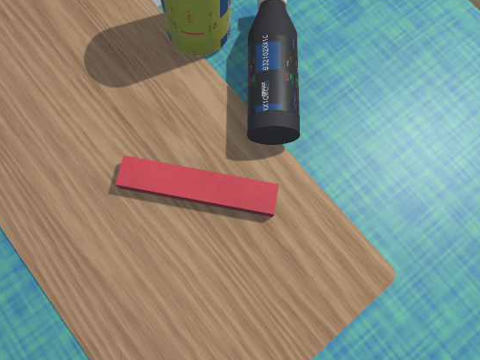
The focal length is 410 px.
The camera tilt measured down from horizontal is 75°.
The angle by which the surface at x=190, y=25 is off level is 90°.
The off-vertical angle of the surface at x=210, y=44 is 0°.
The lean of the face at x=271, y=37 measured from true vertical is 81°.
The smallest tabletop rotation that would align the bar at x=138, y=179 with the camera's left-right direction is 10°.
